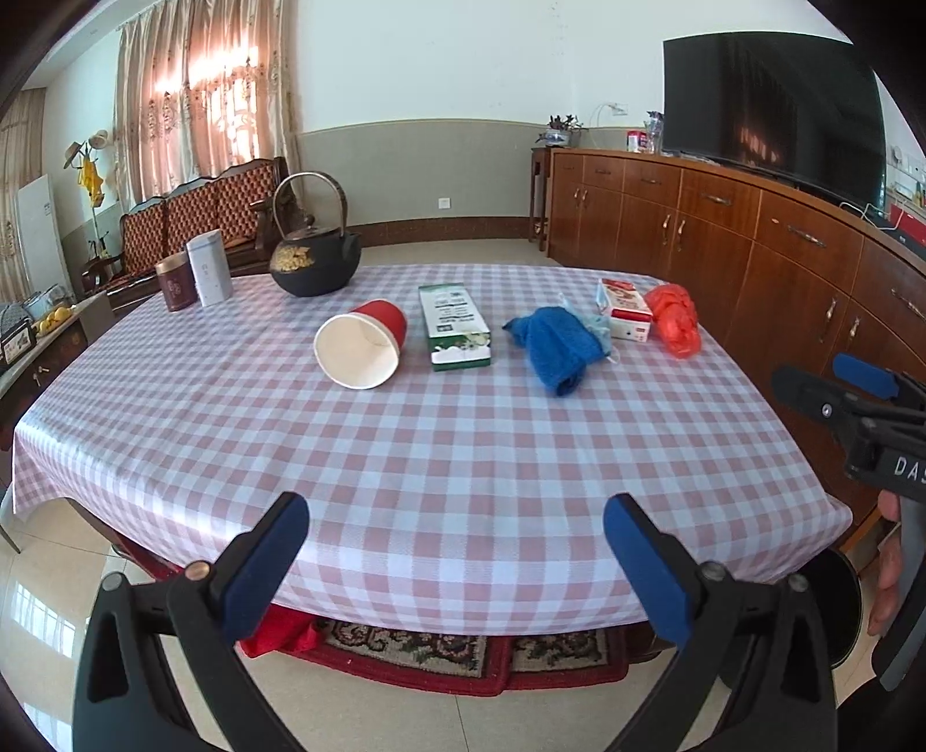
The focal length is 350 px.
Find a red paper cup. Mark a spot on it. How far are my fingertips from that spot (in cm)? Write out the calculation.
Where the fingertips would meet: at (452, 486), depth ≈ 13.1 cm
Red paper cup: at (358, 346), depth ≈ 28.9 cm
Forward = object depth - fingertip depth = 28.9 - 13.1 = 15.8 cm
Right of the fingertips ≈ -7.9 cm
Down from the fingertips ≈ -7.6 cm
Distance = √(forward² + right² + down²) = √(15.8² + (-7.9)² + (-7.6)²) = 19.2 cm
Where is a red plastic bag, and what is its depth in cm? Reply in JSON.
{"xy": [670, 303], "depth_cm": 33.5}
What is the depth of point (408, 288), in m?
0.499
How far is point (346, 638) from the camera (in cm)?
41.0
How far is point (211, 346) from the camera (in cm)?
38.9
